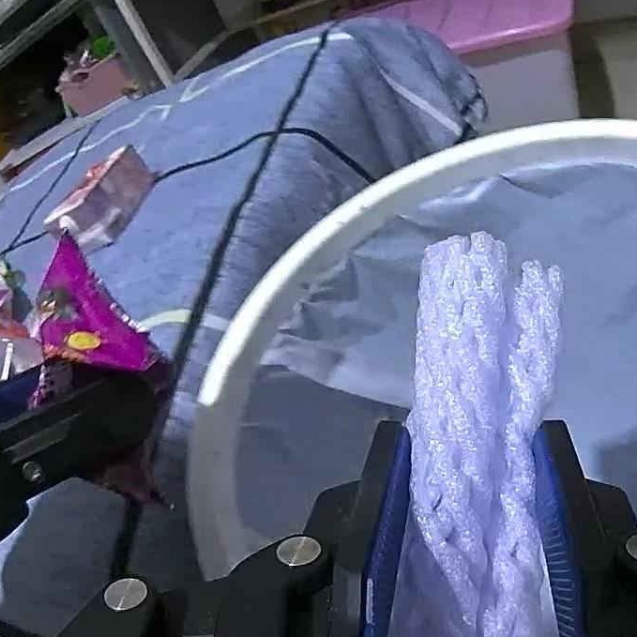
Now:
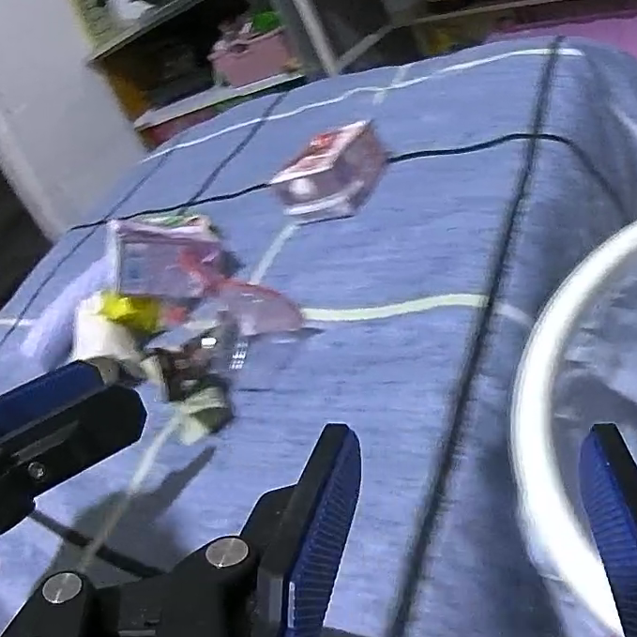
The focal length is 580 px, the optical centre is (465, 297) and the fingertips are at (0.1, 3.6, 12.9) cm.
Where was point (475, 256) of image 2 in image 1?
[193, 269]
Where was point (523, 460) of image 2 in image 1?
[194, 477]
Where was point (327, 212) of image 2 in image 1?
[94, 243]
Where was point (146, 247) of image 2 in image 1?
out of view
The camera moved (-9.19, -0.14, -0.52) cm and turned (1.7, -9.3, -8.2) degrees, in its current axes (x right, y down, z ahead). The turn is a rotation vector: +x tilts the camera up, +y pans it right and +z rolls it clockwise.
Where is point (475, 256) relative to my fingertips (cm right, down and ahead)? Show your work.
Match in image 1: (193, 269)
Lens distortion: too large to triangulate
Depth by eye ~ 28.4 cm
Right of the camera = (x - centre x) * depth / focal length = (475 - 465) * 28.4 / 580 = 0.5 cm
Down from the camera = (y - centre y) * depth / focal length = (256 - 297) * 28.4 / 580 = -2.0 cm
Offset = (right, down, depth) - fingertips = (0.5, -2.0, 28.4) - (0.1, 3.6, 12.9) = (0.4, -5.6, 15.5) cm
Would the fingertips close on that exact spot? no
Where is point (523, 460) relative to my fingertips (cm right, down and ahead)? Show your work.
Match in image 1: (194, 477)
Lens distortion: too large to triangulate
Depth by eye ~ 19.3 cm
Right of the camera ~ 2.0 cm
Down from the camera ~ 5.6 cm
Offset = (right, down, depth) - fingertips = (2.0, 5.6, 19.3) - (0.1, 3.6, 12.9) = (1.9, 2.0, 6.4) cm
Would the fingertips close on that exact spot? no
